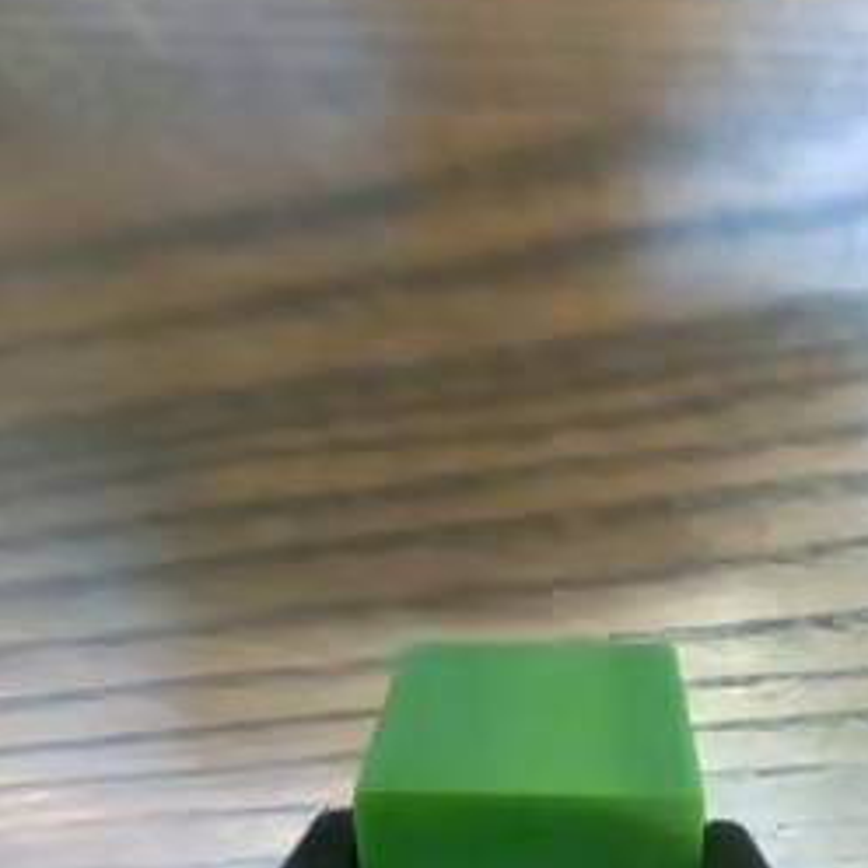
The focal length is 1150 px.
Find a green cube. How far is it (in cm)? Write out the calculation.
Pixel: (533, 768)
Endpoints: (362, 854), (698, 854)
Span in the image = 698 − 362 = 336 px
True span ≈ 2.4 cm
Distance from the camera = focal length × true span / span in the image = 1150 × 2.4 / 336 = 8.2 cm
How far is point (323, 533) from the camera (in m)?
0.153
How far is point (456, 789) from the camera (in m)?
0.082
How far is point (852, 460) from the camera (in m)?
0.151
